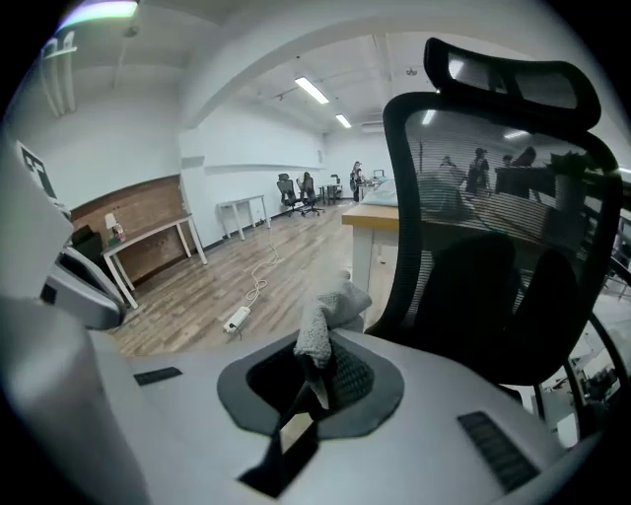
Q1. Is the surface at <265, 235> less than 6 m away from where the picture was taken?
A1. yes

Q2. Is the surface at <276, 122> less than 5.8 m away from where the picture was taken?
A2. yes

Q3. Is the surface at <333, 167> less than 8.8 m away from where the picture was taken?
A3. yes

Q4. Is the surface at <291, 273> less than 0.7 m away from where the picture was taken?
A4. no

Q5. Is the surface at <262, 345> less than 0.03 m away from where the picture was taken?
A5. no

